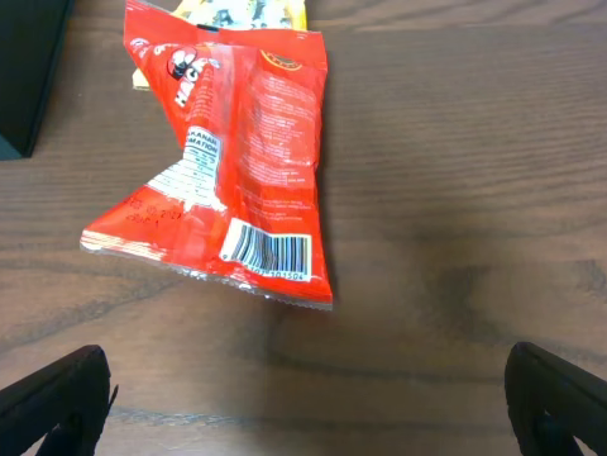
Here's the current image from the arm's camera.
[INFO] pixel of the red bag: (232, 151)
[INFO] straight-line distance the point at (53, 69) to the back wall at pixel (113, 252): not in view
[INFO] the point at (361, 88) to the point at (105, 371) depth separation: 168 millimetres
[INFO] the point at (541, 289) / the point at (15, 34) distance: 327 millimetres
